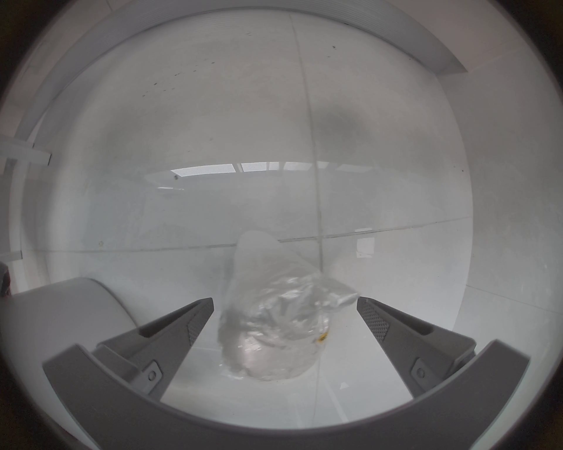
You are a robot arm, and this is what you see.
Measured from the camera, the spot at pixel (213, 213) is 13.8 cm away.
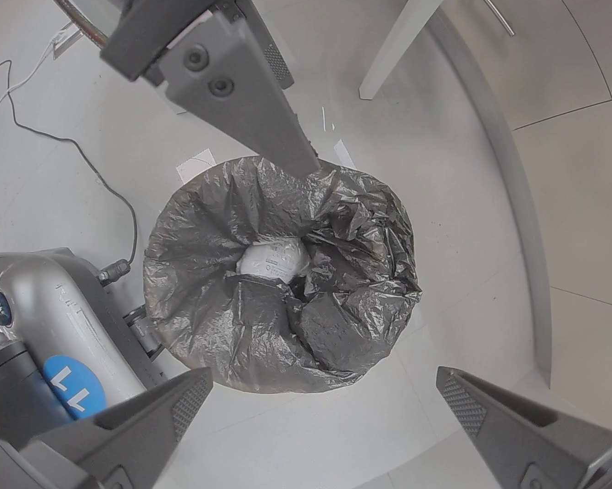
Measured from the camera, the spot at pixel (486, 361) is 53.7 cm away.
